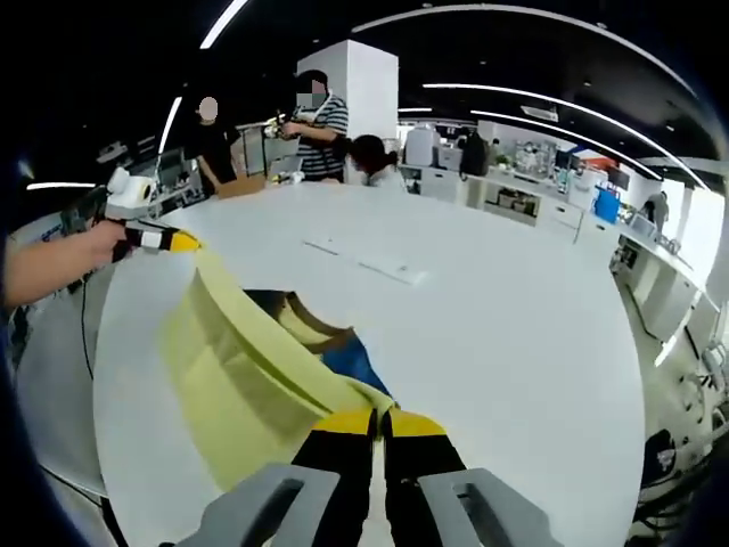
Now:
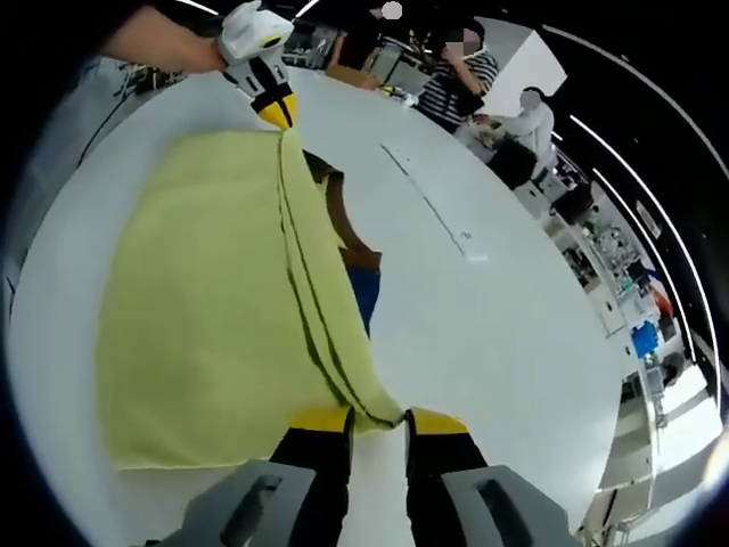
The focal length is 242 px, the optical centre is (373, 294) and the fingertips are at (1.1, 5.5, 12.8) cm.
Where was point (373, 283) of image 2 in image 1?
[359, 351]
